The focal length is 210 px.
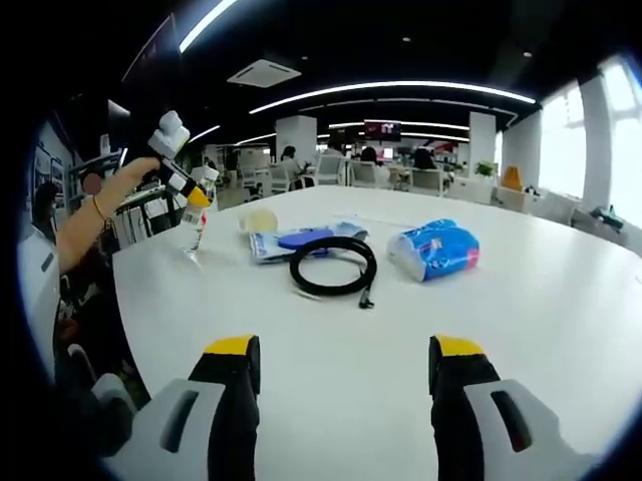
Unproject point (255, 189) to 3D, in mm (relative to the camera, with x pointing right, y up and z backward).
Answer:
(-2007, 1313, -4660)

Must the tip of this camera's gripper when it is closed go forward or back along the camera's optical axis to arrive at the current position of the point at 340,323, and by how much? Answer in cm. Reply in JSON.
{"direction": "forward", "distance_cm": 8.8}

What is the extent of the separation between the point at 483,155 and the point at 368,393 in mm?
5559

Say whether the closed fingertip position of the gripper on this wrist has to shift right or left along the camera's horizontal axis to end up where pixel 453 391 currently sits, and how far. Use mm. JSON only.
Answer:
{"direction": "right", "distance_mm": 33}

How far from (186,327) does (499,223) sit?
0.822 m

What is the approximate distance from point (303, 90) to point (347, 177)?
2.497 meters

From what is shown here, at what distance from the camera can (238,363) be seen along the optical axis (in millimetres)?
74

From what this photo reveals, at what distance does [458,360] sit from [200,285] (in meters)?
0.334

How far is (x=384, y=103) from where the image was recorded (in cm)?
451.4

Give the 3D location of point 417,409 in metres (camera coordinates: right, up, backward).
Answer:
(0.059, -0.124, -0.116)

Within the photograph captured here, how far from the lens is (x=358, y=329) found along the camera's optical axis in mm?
207

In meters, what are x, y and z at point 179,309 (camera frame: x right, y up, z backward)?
(-0.215, -0.086, -0.214)

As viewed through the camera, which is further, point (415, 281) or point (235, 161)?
point (235, 161)

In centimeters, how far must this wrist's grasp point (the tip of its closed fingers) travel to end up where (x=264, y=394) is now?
9.6

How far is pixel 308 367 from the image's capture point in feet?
0.528

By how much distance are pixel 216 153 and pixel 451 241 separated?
6132 mm

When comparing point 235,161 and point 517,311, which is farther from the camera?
point 235,161

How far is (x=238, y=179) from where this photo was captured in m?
4.851

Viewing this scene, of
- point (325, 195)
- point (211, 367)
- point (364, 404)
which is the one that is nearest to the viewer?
point (211, 367)

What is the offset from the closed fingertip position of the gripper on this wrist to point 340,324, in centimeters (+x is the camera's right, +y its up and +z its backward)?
(-1.0, -2.8, -8.6)

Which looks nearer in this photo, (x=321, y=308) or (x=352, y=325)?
(x=352, y=325)

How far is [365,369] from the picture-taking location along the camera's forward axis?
0.522ft

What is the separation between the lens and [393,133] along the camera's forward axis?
4.656 metres

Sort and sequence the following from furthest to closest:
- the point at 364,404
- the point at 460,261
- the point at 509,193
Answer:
the point at 509,193 → the point at 460,261 → the point at 364,404

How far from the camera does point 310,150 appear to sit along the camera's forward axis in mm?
5136

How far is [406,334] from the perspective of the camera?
0.640ft

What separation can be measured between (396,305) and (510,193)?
350.8 centimetres
